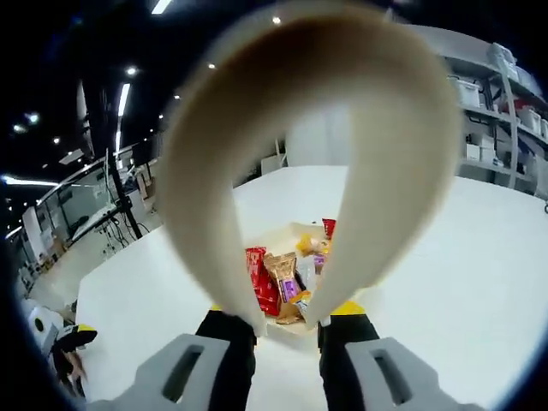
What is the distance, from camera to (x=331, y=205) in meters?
0.48

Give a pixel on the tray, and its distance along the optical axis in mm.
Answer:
[287,233], 343 mm

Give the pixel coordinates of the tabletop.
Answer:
(462, 282)

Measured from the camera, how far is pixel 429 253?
9.32 inches

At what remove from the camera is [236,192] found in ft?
2.55

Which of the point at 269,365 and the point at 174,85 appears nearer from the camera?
the point at 269,365

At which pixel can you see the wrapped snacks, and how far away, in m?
(275,276), 0.213 m

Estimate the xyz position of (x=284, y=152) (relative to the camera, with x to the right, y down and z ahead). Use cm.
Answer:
(0.7, -94.5, 266.6)

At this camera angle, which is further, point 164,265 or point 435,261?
point 164,265

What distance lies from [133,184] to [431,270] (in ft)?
15.17

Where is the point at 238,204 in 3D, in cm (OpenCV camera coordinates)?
(-16.2, -3.6, 62.5)

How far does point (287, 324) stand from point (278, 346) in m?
0.04

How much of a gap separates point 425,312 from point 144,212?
4.54 metres

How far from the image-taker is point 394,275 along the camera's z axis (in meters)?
0.22

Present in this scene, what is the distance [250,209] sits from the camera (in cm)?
55.9

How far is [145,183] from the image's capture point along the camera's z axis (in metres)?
3.30

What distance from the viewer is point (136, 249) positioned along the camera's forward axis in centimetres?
42.2

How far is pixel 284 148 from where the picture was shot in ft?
8.65

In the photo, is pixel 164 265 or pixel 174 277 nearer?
pixel 174 277

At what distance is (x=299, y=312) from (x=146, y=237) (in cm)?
59.3
